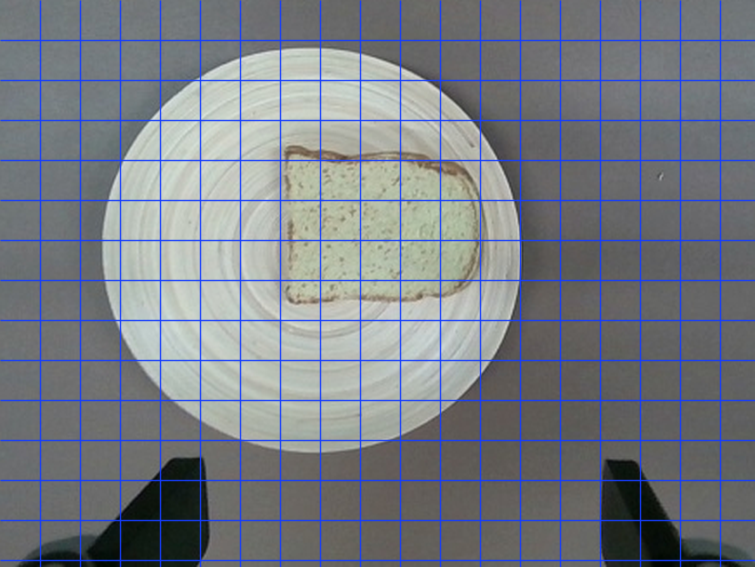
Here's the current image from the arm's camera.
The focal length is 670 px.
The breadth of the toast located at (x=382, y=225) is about 6 inches.
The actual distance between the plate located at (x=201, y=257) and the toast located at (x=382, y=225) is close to 5 inches.
